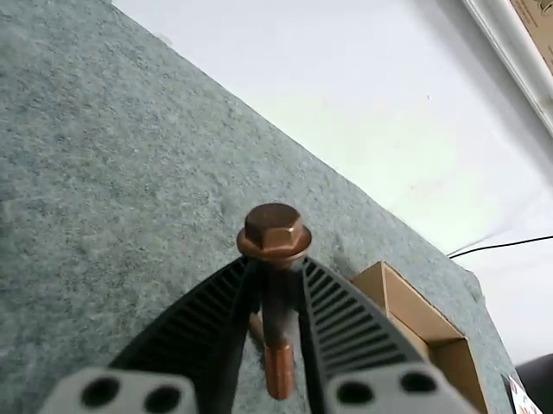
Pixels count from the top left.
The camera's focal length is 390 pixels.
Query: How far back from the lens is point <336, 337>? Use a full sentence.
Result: The range from the camera to point <336, 337> is 8.9 centimeters.
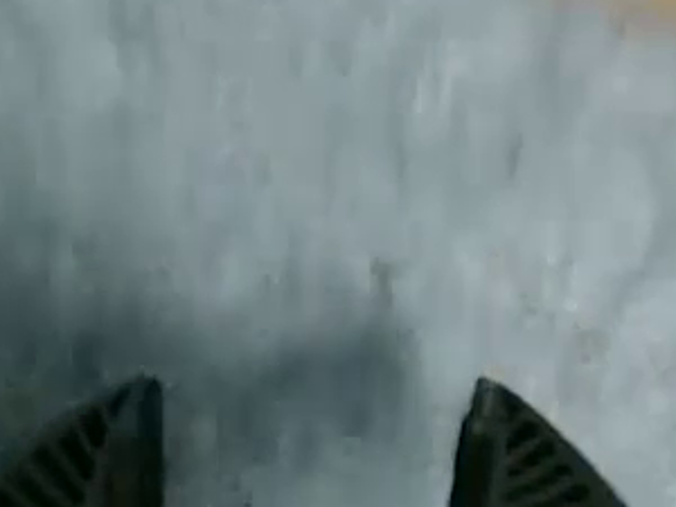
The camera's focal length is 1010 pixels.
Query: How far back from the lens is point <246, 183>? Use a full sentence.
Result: The range from the camera to point <246, 183> is 14.7 centimeters.
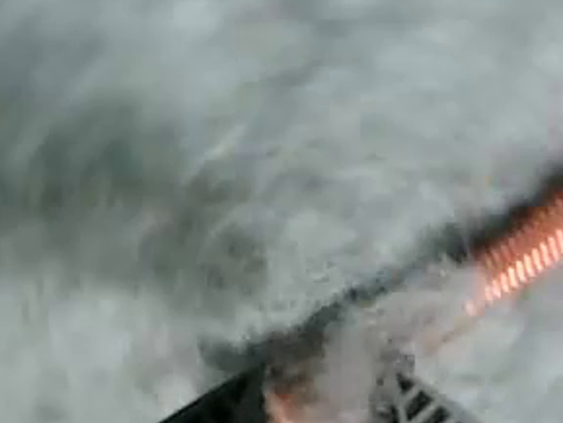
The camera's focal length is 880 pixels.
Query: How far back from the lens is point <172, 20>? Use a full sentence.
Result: The range from the camera to point <172, 20> is 12.4 centimeters.
